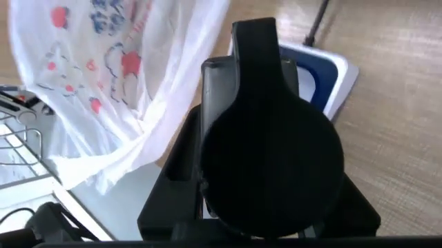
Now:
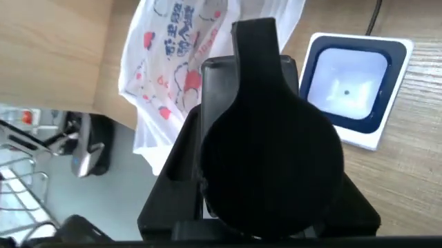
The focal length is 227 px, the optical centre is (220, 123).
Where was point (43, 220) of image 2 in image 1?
[44, 174]
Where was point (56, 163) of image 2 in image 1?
[44, 122]
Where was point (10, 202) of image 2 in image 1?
[11, 157]
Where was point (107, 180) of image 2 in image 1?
hidden
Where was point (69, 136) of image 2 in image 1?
hidden
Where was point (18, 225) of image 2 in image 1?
[22, 177]
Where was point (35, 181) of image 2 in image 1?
[30, 137]
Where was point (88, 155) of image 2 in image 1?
hidden
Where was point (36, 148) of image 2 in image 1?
[19, 109]
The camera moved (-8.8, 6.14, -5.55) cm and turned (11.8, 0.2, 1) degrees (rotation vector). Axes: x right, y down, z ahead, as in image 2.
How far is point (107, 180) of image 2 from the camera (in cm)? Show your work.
Match in image 1: hidden, so can't triangulate
Depth ≈ 173.7 cm
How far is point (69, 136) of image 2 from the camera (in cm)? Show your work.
Match in image 1: hidden, so can't triangulate
Depth ≈ 165.3 cm
